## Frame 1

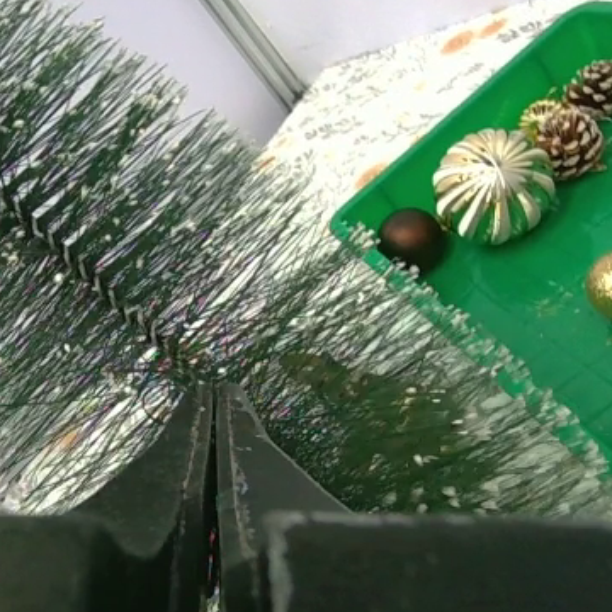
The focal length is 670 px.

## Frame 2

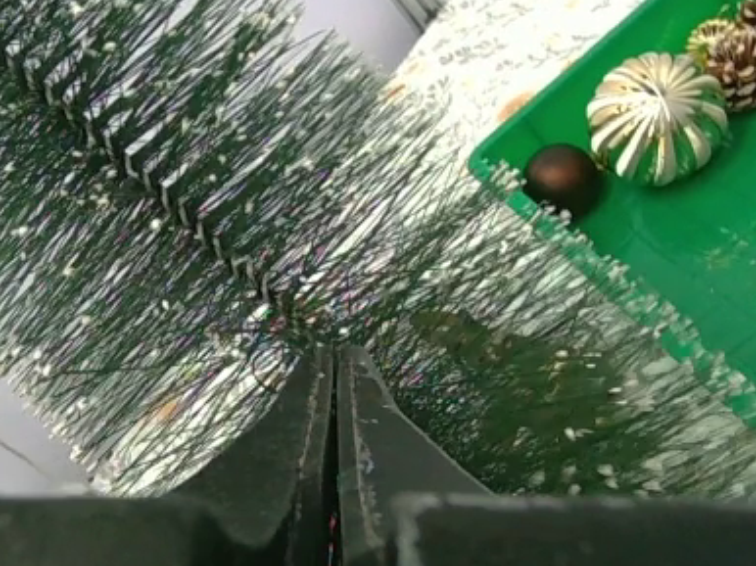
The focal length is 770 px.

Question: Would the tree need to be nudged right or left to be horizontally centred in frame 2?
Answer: right

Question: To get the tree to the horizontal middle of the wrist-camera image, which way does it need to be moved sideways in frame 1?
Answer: right

